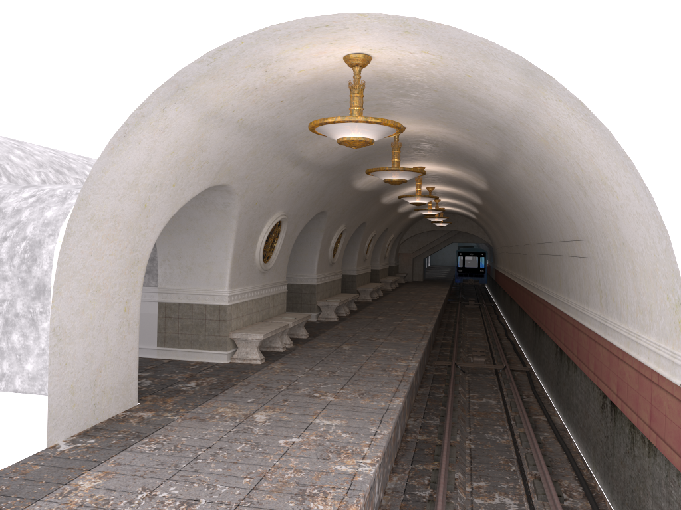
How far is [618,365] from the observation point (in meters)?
6.57

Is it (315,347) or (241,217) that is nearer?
(241,217)

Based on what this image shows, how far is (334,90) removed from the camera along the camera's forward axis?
24.1 feet

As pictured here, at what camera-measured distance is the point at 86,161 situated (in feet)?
41.4

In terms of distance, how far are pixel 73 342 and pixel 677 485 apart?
18.9ft

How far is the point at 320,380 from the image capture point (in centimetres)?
883

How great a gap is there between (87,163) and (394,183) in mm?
6901

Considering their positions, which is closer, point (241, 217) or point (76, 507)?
point (76, 507)

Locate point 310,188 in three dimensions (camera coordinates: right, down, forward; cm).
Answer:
(-61, -134, 1193)

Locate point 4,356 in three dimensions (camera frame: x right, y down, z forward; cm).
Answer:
(-438, 133, 770)

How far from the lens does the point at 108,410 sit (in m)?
6.67

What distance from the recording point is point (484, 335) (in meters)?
21.8

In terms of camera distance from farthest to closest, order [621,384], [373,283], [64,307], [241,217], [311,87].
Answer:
1. [373,283]
2. [241,217]
3. [311,87]
4. [621,384]
5. [64,307]

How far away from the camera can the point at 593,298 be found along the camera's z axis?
783 centimetres

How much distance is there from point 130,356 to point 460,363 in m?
9.97

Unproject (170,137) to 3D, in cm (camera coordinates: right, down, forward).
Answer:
(-182, -126, 631)

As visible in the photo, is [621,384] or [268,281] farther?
[268,281]

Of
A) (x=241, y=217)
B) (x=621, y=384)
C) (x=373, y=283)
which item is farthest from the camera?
(x=373, y=283)

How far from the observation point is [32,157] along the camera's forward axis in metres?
10.5

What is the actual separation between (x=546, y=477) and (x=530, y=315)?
27.6 ft

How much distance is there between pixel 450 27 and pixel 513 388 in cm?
930

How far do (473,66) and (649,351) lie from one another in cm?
314

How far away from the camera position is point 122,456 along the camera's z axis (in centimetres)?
550
